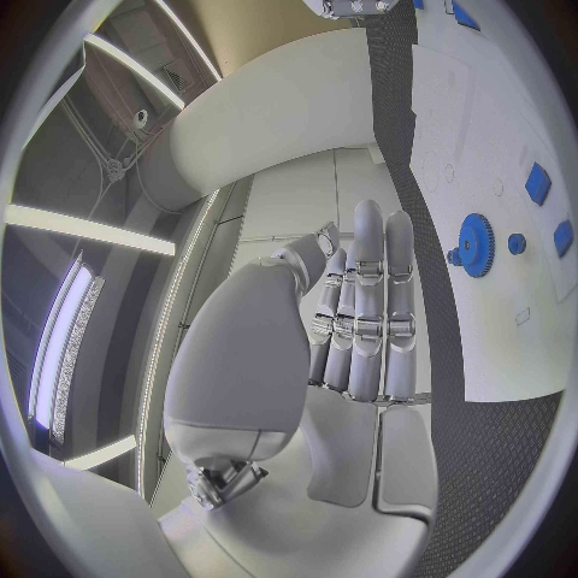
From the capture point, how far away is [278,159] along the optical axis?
1.176 m

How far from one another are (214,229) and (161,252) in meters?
0.921

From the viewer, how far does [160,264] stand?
4.537ft

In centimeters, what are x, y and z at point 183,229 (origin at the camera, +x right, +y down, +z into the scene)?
(-110.5, -49.8, 141.5)

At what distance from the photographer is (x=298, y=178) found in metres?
1.408

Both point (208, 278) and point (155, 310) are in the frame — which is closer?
point (155, 310)

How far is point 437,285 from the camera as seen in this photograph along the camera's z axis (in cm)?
23.2

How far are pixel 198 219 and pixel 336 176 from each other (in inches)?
54.36

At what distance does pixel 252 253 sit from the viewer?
127.8 cm

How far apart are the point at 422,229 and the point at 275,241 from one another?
1.086m

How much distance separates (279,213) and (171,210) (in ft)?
4.147

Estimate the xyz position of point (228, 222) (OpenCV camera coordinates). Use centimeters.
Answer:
(-79.3, -67.9, 188.1)

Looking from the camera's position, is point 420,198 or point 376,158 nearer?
point 420,198

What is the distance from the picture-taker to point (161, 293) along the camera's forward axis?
1.234 m

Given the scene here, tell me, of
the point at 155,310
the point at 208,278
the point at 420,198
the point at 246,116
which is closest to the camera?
the point at 420,198

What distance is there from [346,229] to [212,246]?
1.529 m

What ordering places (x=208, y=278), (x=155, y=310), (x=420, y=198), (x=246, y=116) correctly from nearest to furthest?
(x=420, y=198), (x=246, y=116), (x=155, y=310), (x=208, y=278)

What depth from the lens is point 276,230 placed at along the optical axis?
128.8cm

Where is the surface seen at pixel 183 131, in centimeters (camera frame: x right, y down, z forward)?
(-82.0, -96.2, 85.8)

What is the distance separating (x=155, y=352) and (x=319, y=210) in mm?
1749

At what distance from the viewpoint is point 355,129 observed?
940 mm

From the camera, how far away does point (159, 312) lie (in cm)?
118.8

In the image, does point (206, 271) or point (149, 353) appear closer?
point (149, 353)
